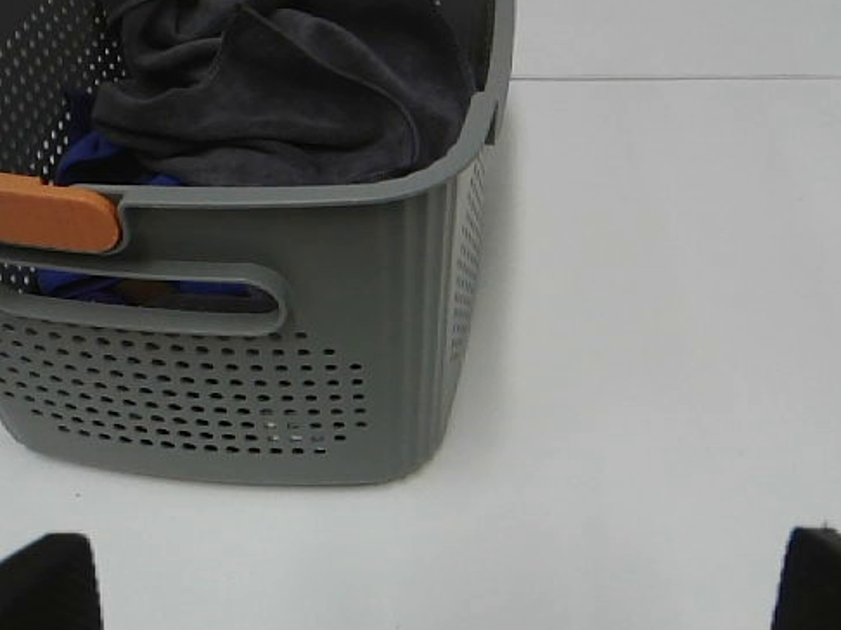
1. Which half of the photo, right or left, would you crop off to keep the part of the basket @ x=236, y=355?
Right.
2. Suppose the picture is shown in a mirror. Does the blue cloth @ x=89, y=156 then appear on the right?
Yes.
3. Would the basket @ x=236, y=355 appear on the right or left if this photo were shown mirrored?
Right.
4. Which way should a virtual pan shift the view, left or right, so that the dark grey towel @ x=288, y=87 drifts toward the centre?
Left.
